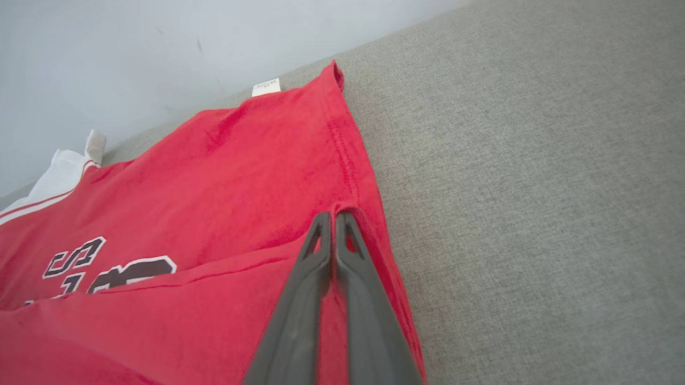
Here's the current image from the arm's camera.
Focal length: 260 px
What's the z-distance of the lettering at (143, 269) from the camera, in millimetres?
Approximately 180 millimetres.
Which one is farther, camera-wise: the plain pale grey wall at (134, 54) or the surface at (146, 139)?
It would be the plain pale grey wall at (134, 54).
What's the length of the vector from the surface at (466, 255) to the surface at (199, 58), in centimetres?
Looks like 44.4 centimetres.
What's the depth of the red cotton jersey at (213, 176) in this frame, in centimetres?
Estimated at 20.6 centimetres.
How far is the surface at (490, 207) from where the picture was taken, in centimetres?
That's 13.8 centimetres.
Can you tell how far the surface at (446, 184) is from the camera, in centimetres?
15.0 centimetres or so.
